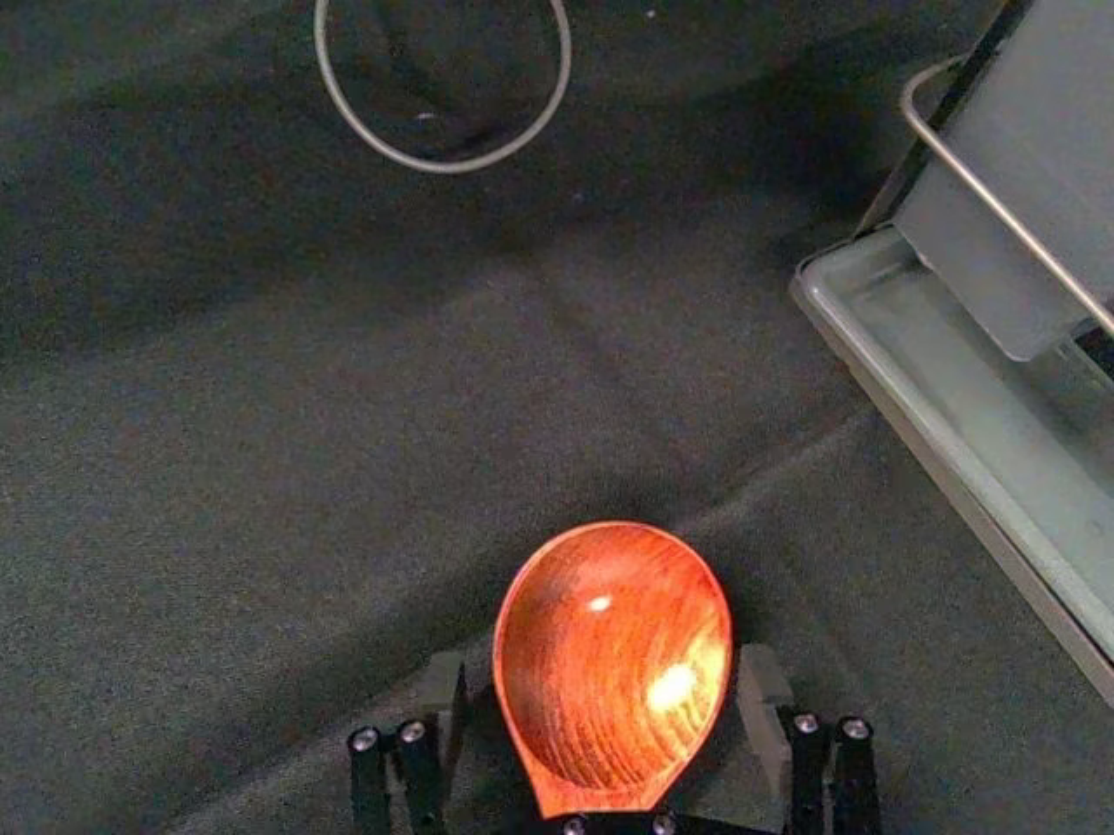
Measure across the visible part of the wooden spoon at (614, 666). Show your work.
True span ~ 6.1 cm
Opposite edges: (494, 677), (730, 657)
Span in the image = sqrt((730 - 494)**2 + (677 - 657)**2) = 237 px
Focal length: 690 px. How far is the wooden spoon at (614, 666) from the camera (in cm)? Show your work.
Distance from the camera = focal length * true span / span in the image = 690 * 6.1 / 237 = 17.8 cm
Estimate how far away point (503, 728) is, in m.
0.188
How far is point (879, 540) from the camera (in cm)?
21.4
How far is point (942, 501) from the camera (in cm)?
22.0
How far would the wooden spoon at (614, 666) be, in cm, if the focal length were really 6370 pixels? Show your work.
Distance from the camera = focal length * true span / span in the image = 6370 * 6.1 / 237 = 164.0 cm
